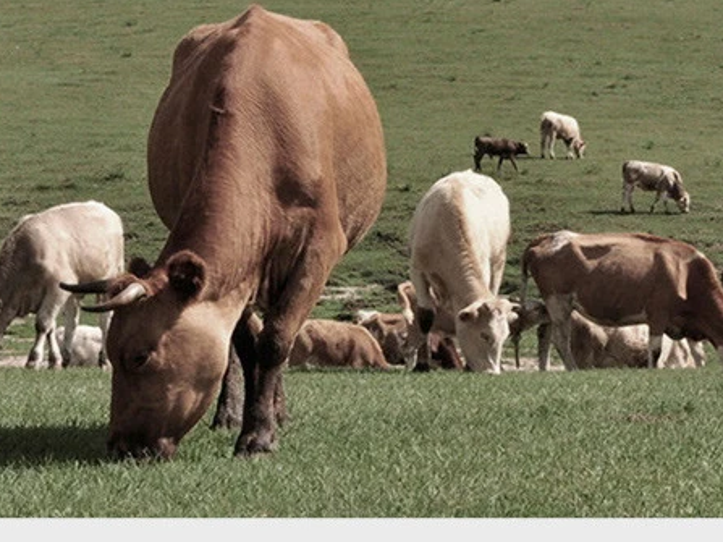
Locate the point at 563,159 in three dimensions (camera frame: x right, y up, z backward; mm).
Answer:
(5291, 2921, -45780)

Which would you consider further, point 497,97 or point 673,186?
point 497,97

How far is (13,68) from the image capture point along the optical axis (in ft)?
178

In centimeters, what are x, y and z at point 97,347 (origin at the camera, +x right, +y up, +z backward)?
(-370, -107, -2459)

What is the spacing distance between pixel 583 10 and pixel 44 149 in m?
25.2

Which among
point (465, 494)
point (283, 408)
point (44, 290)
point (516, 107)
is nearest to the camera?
point (465, 494)

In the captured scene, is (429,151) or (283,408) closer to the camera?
(283,408)

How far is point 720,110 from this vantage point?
5070cm

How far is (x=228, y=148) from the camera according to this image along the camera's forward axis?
9056 millimetres

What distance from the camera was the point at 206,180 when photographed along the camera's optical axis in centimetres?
894

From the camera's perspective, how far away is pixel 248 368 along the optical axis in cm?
1005

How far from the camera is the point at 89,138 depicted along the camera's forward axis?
45.0m

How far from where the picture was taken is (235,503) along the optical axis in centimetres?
790

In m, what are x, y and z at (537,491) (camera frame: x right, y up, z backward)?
(0.83, -1.03, -8.24)

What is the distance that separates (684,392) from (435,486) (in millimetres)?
5720

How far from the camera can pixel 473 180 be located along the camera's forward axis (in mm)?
21738

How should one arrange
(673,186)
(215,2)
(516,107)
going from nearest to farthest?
(673,186) < (516,107) < (215,2)

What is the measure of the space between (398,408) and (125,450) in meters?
3.14

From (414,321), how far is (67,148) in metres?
23.9

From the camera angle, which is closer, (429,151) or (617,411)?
(617,411)

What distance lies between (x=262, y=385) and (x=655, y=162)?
117ft

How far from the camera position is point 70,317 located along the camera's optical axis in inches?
889

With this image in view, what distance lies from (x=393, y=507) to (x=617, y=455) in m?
1.97
